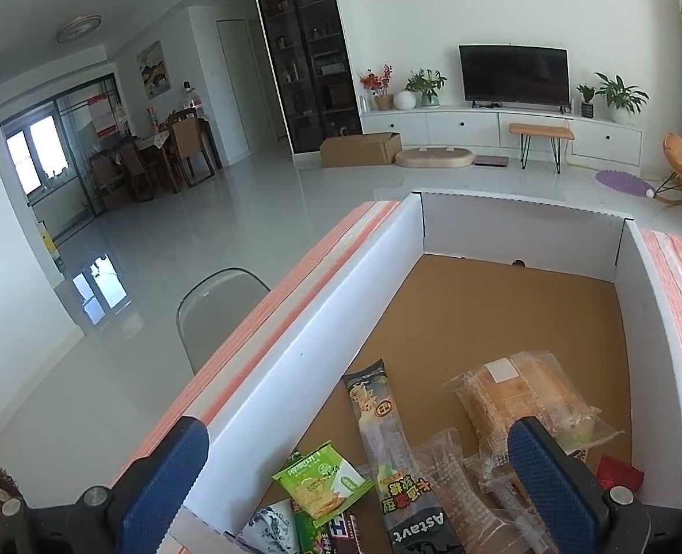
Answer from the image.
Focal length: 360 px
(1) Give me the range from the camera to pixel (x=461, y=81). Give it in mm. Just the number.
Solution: 2483
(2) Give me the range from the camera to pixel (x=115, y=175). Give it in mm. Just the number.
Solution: 3907
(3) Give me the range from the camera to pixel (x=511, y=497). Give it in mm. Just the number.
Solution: 194
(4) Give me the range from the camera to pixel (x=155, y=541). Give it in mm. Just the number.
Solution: 58
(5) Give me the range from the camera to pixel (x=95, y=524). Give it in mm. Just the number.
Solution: 46
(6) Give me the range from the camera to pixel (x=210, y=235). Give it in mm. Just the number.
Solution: 2379
